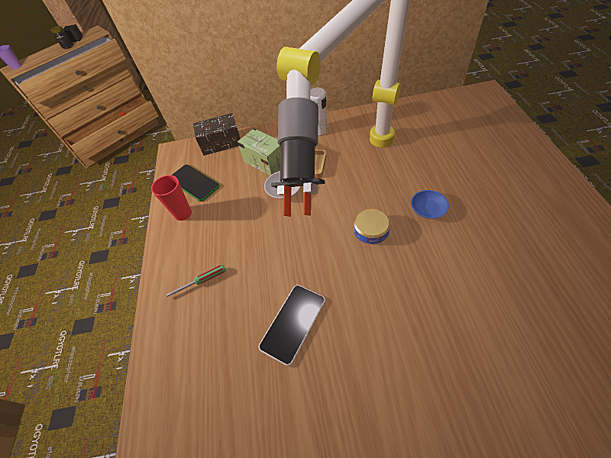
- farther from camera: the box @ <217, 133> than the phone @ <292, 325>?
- Yes
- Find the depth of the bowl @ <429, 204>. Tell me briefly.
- Maybe 33.2 in.
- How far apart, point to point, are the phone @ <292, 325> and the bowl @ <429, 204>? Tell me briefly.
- Roughly 17.7 in.
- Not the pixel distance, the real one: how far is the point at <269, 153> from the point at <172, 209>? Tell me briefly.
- The distance is about 11.4 in.
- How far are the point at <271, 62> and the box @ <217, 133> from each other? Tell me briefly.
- I get 13.4 in.
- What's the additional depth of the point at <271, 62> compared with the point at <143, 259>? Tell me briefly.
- The gap is 11.7 in.
